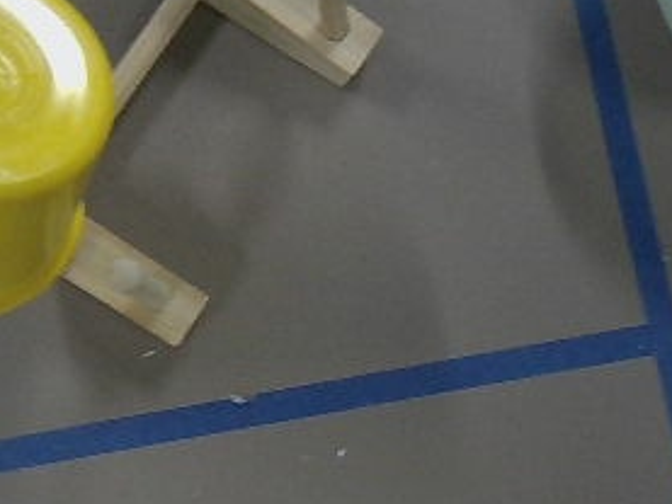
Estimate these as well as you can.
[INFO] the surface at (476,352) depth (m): 0.354
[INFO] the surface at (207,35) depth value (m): 0.376
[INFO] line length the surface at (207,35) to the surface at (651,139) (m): 0.149
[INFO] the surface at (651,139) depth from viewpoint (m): 0.364
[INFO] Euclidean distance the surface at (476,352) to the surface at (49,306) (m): 0.136
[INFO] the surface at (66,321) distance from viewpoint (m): 0.360
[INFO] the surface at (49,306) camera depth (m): 0.361
